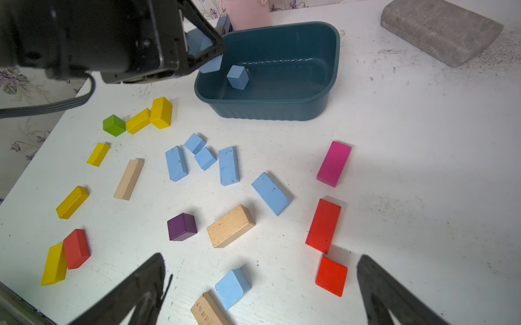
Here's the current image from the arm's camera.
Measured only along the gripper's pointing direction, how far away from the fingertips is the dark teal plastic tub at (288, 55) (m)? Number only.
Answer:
0.361
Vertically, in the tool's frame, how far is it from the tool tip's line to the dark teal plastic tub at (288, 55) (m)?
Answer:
up: 0.101
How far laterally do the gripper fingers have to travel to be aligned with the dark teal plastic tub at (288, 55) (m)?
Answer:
right: 0.052
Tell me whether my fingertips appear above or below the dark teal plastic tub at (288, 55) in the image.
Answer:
below
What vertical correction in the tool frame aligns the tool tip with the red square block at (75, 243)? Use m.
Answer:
down: 0.185
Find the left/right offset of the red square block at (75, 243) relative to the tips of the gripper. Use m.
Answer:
left: 0.342
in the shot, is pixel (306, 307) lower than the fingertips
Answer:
yes
